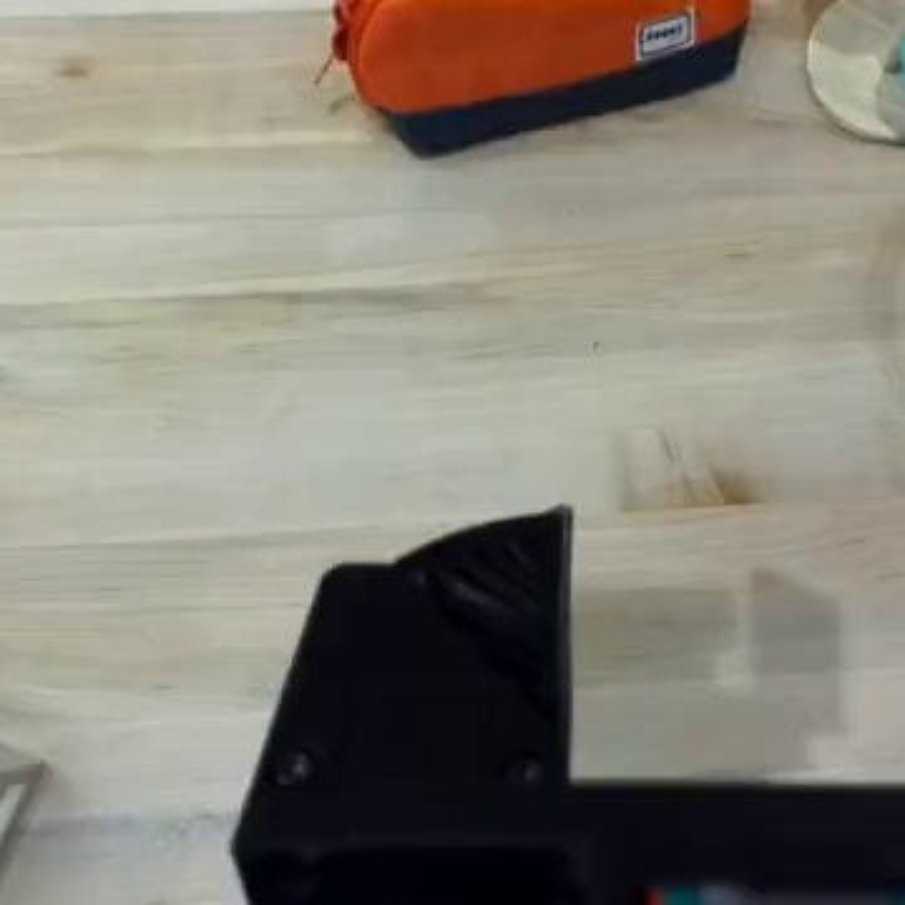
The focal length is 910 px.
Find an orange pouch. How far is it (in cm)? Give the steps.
Location: (478, 71)
Opposite edges: (353, 76), (725, 76)
Size in pixels = 725 - 353 = 372 px
True size ≈ 22.0 cm
Distance from the camera = focal length * true size / size in pixels = 910 * 22.0 / 372 = 53.8 cm
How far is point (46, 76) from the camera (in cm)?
55.0
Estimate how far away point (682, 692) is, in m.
0.48
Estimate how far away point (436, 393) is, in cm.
51.3
